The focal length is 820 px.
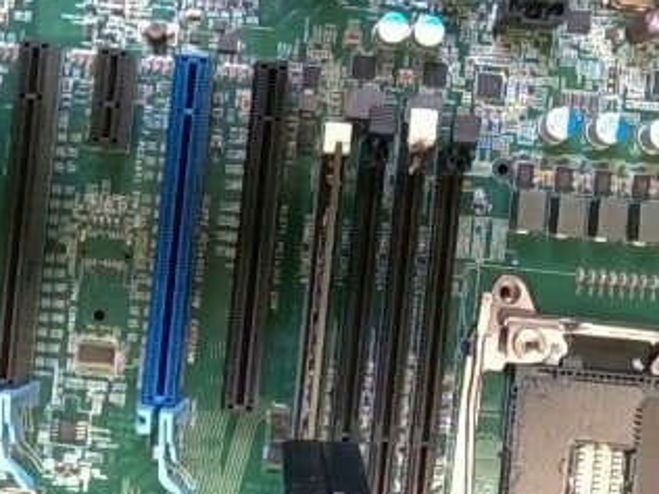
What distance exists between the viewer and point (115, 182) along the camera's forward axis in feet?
0.71

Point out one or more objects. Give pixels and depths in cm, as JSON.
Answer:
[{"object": "empty CPU socket", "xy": [601, 445], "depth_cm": 22.1}, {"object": "ram", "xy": [324, 290], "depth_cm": 21.5}]

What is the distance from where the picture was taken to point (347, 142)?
19.9cm

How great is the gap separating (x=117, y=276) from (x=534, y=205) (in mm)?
110

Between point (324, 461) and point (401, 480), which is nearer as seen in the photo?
point (324, 461)

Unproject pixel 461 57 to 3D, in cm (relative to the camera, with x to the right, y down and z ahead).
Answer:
(3.5, -5.0, 22.1)

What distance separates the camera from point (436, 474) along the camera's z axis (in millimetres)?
220

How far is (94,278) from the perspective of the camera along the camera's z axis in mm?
215

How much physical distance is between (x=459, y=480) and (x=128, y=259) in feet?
0.34

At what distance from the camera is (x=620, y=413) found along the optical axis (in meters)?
0.22

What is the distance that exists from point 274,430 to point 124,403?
1.60 inches

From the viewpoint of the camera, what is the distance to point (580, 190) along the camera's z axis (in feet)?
0.73

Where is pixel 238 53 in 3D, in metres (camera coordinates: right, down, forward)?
(-0.024, -0.052, 0.217)

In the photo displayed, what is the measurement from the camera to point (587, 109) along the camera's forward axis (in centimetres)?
22.2

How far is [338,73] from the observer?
0.718 ft

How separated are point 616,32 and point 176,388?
148 millimetres

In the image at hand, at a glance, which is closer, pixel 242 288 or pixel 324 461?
pixel 324 461
